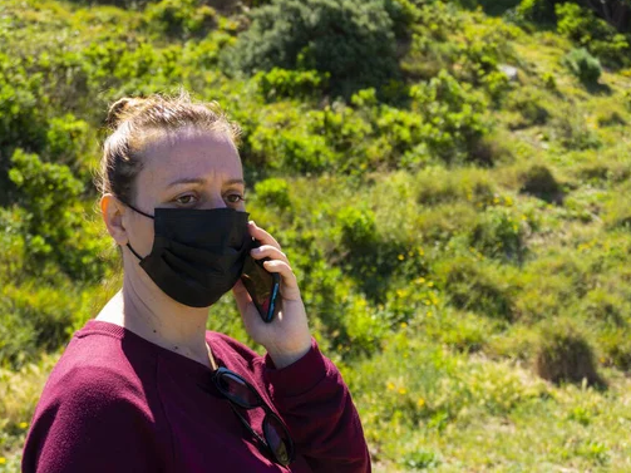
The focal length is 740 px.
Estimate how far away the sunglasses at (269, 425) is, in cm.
167.5
